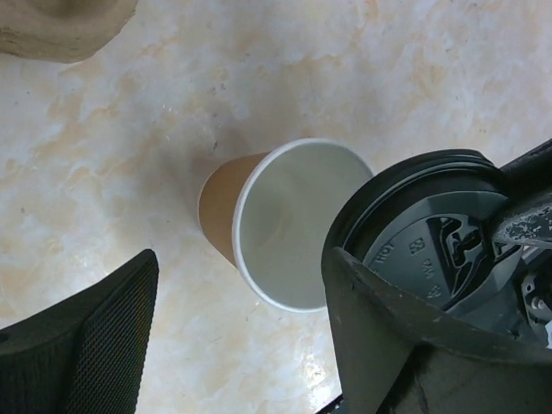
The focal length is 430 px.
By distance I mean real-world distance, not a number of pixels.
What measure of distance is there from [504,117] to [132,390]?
0.422 meters

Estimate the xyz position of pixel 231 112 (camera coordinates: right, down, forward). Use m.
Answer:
(-0.030, -0.063, 0.285)

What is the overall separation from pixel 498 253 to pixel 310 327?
0.589 feet

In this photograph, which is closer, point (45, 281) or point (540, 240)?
point (540, 240)

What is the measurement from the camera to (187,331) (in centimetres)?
28.8

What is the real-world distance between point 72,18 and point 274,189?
0.534 feet

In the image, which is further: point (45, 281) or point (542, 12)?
point (542, 12)

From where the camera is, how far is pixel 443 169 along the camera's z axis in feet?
0.572

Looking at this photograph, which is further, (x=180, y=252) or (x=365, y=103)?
(x=365, y=103)

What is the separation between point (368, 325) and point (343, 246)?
0.076 metres

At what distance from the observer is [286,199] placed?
289 mm

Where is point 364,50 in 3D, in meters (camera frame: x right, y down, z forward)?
(0.067, -0.119, 0.332)

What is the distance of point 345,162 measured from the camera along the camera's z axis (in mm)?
231

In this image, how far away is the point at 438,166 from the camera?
6.87 inches

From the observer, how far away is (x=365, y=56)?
33.3cm

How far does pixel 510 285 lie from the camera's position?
0.458m

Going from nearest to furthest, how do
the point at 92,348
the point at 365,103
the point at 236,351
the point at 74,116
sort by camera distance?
the point at 92,348, the point at 74,116, the point at 236,351, the point at 365,103

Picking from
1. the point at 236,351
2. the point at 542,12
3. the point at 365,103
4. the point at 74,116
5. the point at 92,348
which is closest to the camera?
the point at 92,348

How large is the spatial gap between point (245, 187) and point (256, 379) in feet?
0.606

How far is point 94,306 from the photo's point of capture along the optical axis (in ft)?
0.296

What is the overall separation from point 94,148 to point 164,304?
0.109 metres

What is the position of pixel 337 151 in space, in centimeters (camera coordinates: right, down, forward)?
(3.1, -2.8, 22.2)

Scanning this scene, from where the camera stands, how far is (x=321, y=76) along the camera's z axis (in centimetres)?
31.6
